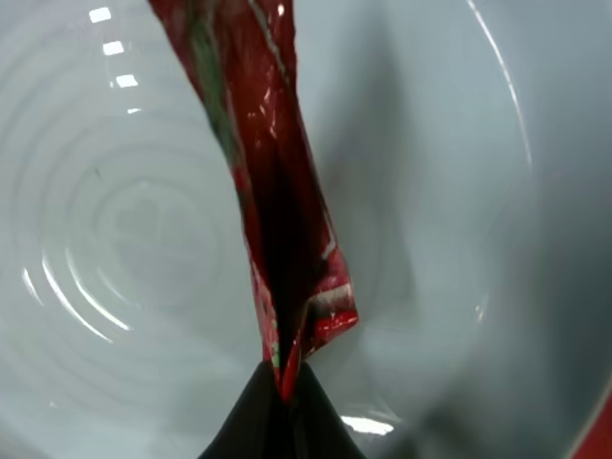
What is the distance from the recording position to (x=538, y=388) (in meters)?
0.099

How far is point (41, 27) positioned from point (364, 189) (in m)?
0.076

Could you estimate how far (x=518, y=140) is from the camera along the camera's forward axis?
85mm

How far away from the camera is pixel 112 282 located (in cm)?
9.5

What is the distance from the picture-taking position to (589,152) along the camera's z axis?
0.276 ft

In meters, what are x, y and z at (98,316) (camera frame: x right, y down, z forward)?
(-0.050, 0.021, 0.097)

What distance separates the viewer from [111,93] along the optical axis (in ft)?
0.284

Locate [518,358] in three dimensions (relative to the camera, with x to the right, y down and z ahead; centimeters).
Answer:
(4.9, 3.0, 9.7)

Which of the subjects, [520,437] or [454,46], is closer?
[454,46]

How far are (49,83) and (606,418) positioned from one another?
0.482 ft

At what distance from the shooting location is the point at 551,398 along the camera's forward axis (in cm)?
10.0

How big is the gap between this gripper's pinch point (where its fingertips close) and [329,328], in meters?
0.016

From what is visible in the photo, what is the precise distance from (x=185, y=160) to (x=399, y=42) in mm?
50

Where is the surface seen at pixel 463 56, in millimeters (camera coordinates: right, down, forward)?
(30, -34, 82)

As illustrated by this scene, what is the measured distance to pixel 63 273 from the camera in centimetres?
9.5

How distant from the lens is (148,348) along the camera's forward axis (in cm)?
9.8

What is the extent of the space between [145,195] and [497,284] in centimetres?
8.0

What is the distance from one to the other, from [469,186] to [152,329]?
0.078 m

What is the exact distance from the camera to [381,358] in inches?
3.93

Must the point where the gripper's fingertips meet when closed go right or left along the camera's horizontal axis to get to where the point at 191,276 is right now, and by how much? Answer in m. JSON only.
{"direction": "left", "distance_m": 0.021}

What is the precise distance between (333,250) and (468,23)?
0.052 m

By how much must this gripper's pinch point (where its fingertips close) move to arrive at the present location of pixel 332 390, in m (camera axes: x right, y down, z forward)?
(0.012, 0.005, 0.007)
